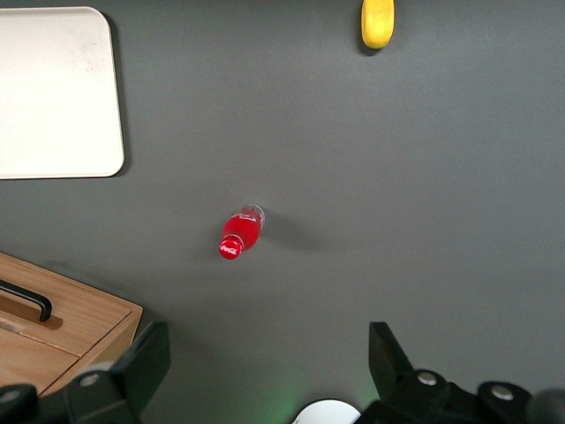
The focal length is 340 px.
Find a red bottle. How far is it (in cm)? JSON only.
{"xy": [241, 233], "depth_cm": 47.7}
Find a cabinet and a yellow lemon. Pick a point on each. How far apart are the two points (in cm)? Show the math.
Cabinet: at (79, 321), depth ~ 54.9 cm
Yellow lemon: at (378, 23), depth ~ 47.6 cm
Difference across the image ~ 64.5 cm
Depth difference = 54.9 - 47.6 = 7.3 cm
Distance = sqrt(difference across the image**2 + depth difference**2) = sqrt(64.5**2 + 7.3**2) = 64.9 cm
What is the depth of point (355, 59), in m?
0.55
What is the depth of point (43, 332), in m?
0.50
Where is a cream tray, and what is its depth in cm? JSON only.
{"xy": [53, 93], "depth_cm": 57.0}
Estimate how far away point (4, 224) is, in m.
0.61
